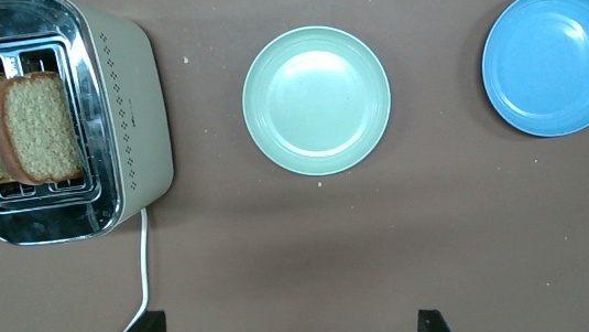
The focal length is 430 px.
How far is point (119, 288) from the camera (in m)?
0.642
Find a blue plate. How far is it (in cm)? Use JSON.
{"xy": [557, 47], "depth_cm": 57.7}
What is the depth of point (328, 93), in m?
0.590
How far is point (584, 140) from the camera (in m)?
0.607
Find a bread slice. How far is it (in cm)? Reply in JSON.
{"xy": [32, 128], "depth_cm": 39.4}
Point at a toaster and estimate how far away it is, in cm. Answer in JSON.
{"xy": [20, 32], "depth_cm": 40.3}
